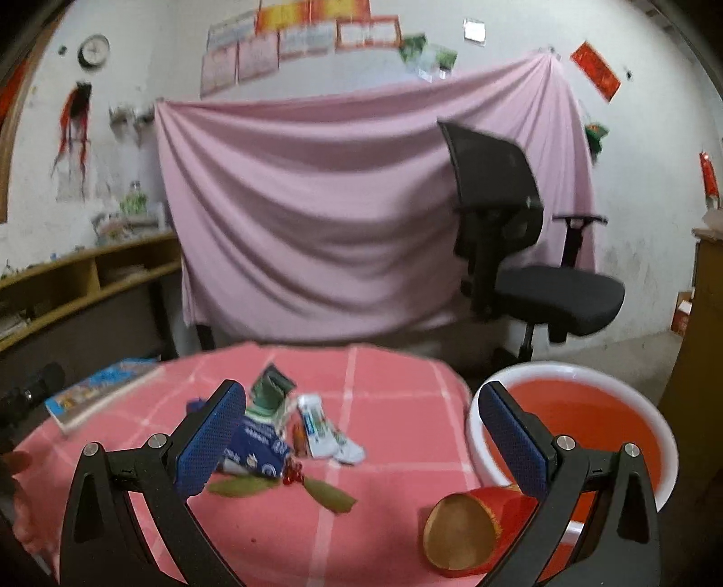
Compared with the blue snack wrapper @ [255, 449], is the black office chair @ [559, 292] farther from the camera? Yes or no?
Yes
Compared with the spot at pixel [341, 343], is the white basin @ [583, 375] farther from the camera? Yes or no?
No
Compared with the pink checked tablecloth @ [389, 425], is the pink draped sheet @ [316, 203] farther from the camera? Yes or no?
Yes
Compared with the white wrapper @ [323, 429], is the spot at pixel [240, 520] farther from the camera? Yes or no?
No
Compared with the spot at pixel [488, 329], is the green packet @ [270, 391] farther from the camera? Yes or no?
No
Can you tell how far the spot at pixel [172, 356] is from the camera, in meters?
1.212 m
